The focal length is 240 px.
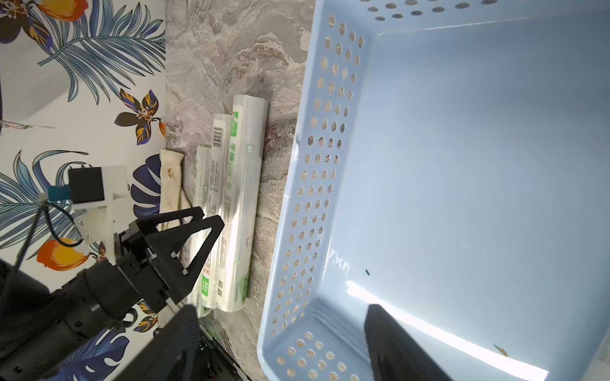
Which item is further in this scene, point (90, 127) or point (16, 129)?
point (90, 127)

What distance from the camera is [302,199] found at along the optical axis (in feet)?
0.71

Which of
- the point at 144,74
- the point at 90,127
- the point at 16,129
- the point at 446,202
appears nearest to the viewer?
the point at 446,202

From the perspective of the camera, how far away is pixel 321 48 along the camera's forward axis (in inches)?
7.45

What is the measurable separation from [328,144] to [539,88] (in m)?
0.14

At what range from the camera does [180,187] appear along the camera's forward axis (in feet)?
1.71

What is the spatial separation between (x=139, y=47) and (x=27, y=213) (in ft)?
1.49

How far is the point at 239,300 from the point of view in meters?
0.36

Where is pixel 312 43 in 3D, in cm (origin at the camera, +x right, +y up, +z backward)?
(0.5, 10.8, -18.6)

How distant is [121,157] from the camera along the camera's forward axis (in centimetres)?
58.7

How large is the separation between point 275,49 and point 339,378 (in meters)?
0.37

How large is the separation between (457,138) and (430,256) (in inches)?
3.71

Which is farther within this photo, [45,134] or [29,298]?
[45,134]

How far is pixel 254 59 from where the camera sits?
34.8cm

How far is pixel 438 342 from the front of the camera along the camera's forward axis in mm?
218

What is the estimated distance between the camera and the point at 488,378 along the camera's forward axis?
0.20 metres

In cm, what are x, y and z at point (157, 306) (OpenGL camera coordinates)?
(-15.2, -11.0, -23.4)

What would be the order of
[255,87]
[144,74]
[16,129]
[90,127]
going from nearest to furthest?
[255,87], [16,129], [90,127], [144,74]

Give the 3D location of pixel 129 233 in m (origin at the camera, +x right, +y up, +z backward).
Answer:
(-0.189, -0.043, -0.240)

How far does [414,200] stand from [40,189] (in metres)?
0.74

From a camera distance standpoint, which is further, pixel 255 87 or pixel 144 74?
pixel 144 74

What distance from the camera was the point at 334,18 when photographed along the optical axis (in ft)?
0.63

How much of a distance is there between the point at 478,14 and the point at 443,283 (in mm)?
194
